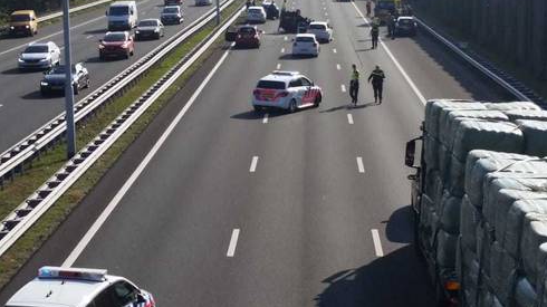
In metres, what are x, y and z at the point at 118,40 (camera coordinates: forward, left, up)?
(58.89, 9.06, 6.61)

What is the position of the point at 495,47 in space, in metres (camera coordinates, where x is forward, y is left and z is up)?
(61.55, -13.62, 6.51)

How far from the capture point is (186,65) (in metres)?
53.8

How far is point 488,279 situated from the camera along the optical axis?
1273cm

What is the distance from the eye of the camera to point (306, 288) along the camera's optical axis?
19188mm

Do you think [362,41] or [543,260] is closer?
[543,260]

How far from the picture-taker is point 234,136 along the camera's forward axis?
35.5 metres

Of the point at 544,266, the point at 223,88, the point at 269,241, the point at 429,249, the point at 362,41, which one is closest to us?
the point at 544,266

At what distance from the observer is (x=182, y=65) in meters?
52.7

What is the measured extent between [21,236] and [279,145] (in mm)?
13265

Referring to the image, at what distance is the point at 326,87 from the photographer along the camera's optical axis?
48.5 metres

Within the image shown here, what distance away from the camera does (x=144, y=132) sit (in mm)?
36135

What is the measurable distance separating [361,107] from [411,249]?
68.4ft

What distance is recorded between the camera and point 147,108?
40611mm

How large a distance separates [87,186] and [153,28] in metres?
44.5

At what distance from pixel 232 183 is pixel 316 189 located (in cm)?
239

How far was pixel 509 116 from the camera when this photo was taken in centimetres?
1820

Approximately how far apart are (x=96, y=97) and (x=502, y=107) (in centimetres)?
2405

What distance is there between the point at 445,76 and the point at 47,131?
78.0 ft

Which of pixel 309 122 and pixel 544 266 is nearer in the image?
pixel 544 266

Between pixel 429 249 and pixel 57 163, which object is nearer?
pixel 429 249

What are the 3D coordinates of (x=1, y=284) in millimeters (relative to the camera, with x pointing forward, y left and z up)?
(19322, 5182, -2488)

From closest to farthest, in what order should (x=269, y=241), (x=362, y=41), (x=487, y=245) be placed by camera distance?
(x=487, y=245)
(x=269, y=241)
(x=362, y=41)
